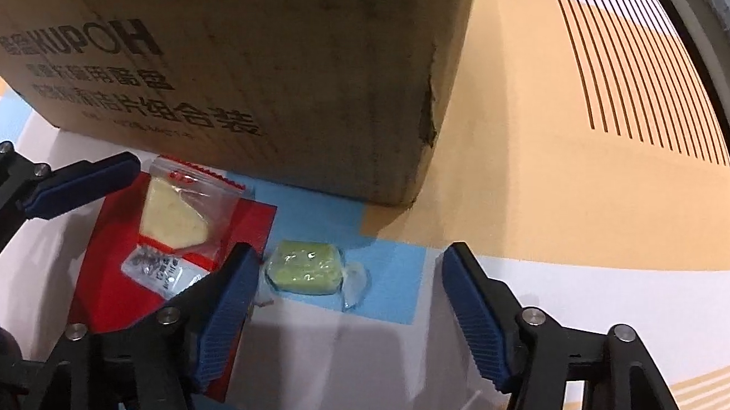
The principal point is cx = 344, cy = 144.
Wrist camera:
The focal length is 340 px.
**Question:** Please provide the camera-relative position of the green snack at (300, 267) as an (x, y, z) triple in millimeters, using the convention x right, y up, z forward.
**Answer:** (-18, -40, 116)

